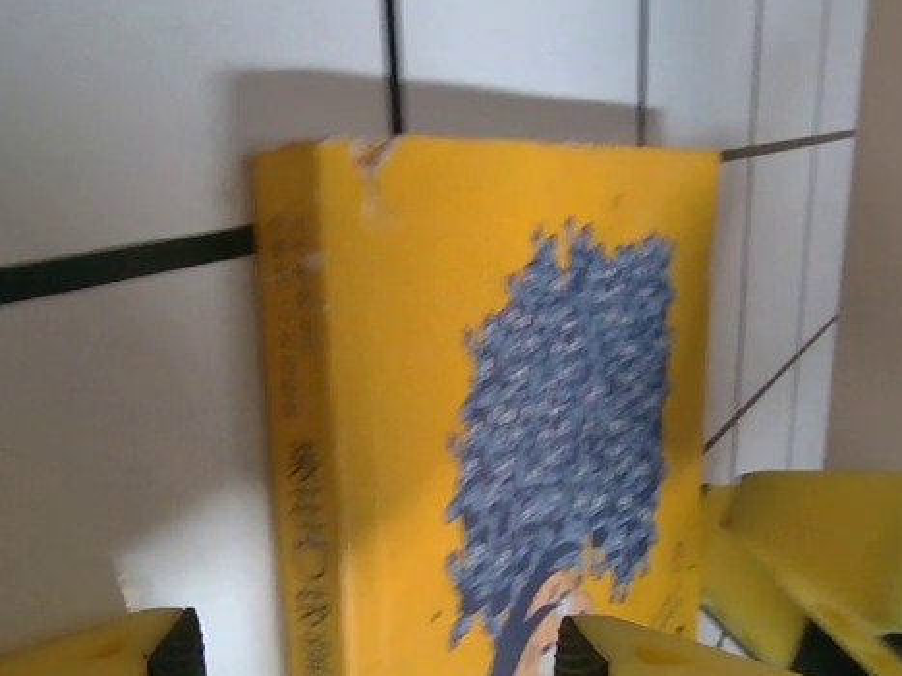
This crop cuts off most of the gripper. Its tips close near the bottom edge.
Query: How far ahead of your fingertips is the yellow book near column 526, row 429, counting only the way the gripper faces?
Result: 4.8 centimetres
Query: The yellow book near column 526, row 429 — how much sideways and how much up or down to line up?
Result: right: 2.6 centimetres / up: 0.3 centimetres
